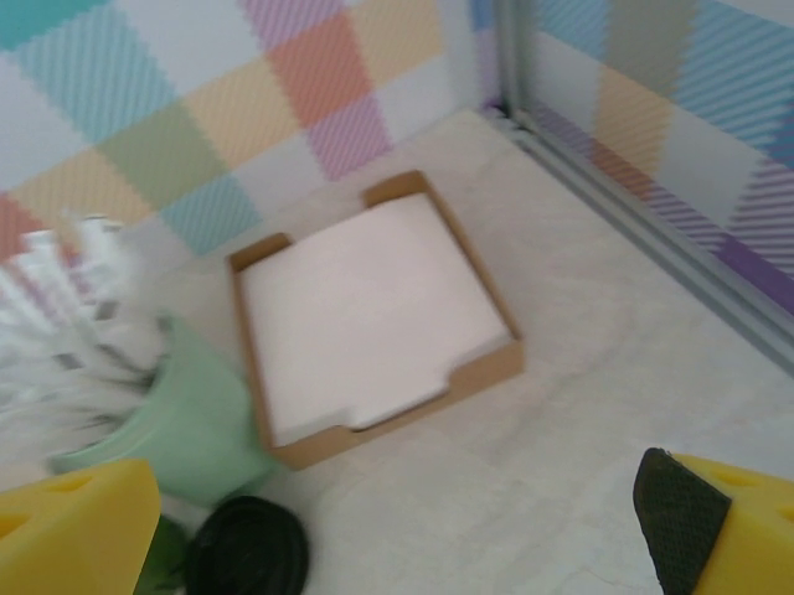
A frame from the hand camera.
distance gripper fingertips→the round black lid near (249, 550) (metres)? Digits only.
0.312
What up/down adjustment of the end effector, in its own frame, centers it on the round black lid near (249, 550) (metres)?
down by 0.244
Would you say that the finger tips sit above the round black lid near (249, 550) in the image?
yes
